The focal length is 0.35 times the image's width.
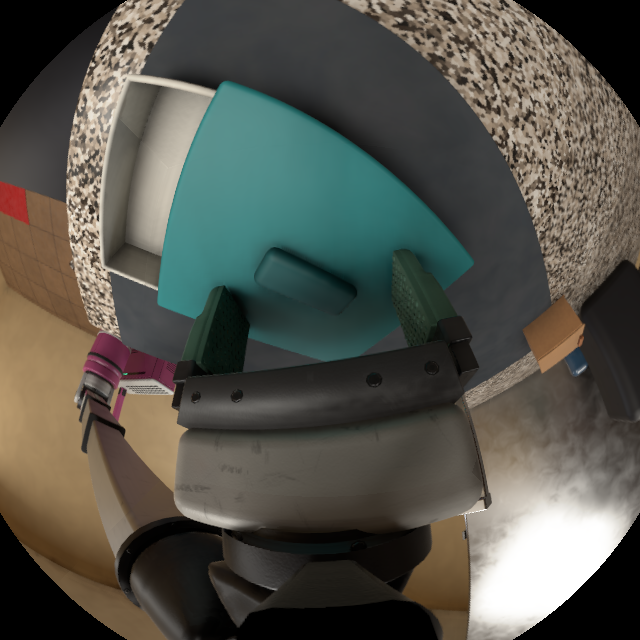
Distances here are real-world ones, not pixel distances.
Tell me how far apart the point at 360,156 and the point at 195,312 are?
0.134m

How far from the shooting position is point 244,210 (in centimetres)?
9.0

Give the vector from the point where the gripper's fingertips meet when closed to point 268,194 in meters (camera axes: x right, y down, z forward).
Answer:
(-0.018, -0.037, -0.045)

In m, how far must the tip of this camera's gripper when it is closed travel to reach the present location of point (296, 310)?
0.019

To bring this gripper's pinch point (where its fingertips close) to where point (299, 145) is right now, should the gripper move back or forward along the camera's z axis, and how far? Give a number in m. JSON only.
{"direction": "back", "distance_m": 0.060}

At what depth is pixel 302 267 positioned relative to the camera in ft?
0.351

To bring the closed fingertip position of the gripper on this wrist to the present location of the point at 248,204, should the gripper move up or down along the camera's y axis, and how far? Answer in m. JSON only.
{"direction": "up", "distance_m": 0.034}

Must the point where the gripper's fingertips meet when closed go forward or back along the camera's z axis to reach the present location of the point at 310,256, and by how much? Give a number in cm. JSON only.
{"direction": "back", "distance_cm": 1.8}

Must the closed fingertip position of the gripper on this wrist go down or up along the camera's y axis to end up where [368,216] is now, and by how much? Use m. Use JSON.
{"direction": "up", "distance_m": 0.031}

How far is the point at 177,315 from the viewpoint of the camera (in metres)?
0.197

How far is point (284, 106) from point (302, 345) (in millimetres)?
153

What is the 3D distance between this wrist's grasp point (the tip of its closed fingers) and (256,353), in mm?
153

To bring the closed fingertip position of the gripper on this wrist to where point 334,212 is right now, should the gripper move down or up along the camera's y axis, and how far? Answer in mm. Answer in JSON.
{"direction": "up", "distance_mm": 32}

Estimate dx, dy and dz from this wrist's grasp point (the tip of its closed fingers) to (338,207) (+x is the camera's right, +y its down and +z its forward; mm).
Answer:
(13, -33, -38)

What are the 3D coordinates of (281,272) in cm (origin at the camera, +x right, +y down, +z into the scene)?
(-1.9, -2.3, 10.7)

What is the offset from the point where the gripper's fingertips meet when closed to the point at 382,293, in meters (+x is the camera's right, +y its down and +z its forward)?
(0.043, 0.001, 0.005)

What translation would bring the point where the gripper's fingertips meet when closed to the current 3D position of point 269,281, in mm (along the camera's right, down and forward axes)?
(-21, -2, -20)

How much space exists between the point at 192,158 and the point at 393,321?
15.5cm

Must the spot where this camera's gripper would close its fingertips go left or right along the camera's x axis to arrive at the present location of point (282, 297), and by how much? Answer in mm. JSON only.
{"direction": "left", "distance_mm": 18}

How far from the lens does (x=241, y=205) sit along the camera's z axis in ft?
0.287
